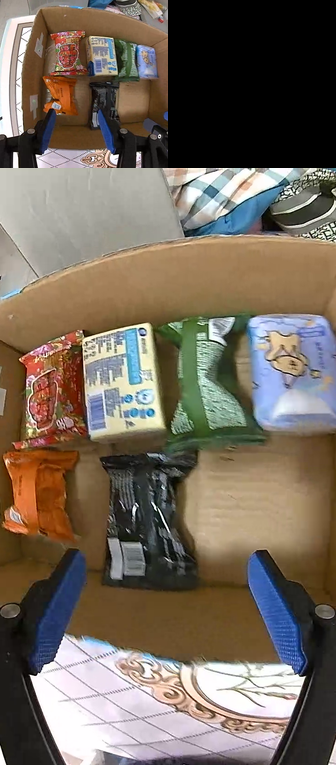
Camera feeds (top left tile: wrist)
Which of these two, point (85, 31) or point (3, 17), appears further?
point (3, 17)

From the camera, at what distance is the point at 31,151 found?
51 millimetres

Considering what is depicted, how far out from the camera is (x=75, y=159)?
0.815 ft

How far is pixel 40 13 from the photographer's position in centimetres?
15.1

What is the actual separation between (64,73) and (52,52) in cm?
7.1

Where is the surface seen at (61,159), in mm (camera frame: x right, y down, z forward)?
(-60, 219, 242)

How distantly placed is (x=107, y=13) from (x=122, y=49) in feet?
0.308

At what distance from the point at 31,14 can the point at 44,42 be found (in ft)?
1.622

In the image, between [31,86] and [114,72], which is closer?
[31,86]

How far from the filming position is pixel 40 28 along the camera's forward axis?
17.4 cm

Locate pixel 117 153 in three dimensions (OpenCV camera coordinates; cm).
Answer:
(2.5, 5.0, 6.2)

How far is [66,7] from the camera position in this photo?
5.90 inches

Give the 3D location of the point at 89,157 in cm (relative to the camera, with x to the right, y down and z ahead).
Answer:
(2.0, 21.4, 25.5)

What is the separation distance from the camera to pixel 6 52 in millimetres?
226

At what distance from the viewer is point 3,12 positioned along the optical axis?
0.805 meters

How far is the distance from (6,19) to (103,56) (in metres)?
1.325

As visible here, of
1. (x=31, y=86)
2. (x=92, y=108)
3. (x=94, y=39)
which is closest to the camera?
(x=31, y=86)

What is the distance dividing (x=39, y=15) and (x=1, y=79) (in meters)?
0.198

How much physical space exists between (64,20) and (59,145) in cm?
23.2

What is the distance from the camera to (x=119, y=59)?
0.233 metres

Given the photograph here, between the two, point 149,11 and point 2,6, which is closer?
point 149,11

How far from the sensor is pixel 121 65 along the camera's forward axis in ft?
0.755

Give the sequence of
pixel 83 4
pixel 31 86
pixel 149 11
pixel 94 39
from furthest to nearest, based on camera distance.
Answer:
pixel 149 11 → pixel 83 4 → pixel 94 39 → pixel 31 86
